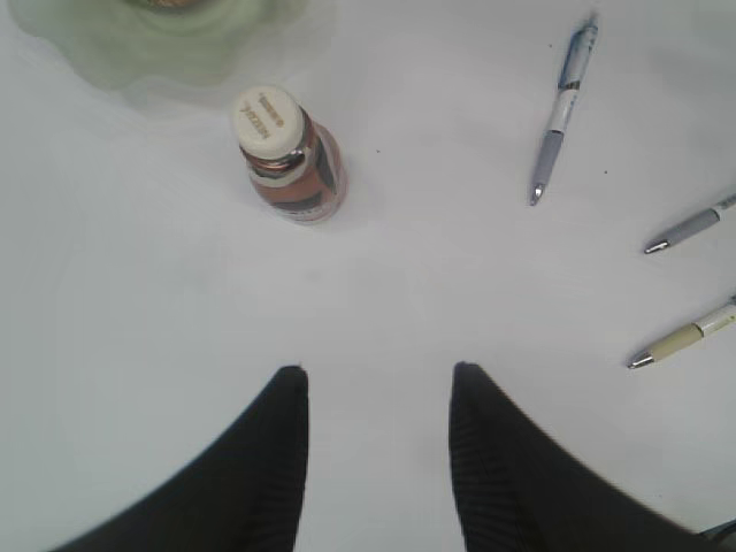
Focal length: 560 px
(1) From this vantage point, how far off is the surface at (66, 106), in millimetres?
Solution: Maybe 428 mm.
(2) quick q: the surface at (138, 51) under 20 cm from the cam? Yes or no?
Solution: No
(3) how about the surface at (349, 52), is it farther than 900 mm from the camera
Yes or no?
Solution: No
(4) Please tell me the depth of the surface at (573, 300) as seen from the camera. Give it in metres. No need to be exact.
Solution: Maybe 0.41 m.
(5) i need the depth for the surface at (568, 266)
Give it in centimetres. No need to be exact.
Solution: Depth: 41 cm.
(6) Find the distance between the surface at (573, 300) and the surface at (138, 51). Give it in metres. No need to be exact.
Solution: It's about 0.37 m.
